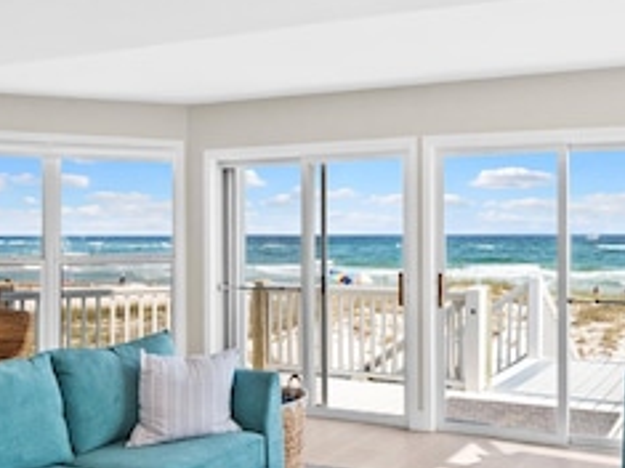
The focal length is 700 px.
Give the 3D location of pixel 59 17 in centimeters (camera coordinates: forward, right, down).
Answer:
(376, -115, -105)

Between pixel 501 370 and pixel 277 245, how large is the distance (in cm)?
195

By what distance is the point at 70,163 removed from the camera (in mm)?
5844

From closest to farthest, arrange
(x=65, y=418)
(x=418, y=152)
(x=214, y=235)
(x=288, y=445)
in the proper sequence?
(x=65, y=418), (x=288, y=445), (x=418, y=152), (x=214, y=235)

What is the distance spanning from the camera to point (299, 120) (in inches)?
211

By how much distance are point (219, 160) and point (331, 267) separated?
1.28m

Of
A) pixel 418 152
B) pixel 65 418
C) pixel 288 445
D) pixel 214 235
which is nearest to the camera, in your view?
pixel 65 418

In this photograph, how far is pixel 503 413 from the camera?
16.2ft

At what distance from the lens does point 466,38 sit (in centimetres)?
359

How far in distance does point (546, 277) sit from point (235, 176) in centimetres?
264

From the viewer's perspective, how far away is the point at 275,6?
3290 millimetres

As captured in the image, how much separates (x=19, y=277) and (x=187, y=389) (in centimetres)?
278

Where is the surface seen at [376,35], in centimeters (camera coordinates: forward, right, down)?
(365, 36, -103)

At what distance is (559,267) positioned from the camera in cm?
433

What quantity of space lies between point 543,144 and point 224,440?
8.48ft

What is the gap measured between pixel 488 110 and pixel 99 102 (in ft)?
9.80

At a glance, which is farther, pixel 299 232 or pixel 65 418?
pixel 299 232

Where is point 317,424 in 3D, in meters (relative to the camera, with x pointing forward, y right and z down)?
(5.22, 0.09, 1.38)

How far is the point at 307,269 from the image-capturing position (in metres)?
5.37

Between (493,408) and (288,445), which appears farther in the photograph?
(493,408)

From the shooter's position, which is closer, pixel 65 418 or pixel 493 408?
pixel 65 418

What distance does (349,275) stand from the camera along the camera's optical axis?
5.26 m

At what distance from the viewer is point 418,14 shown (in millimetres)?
3230
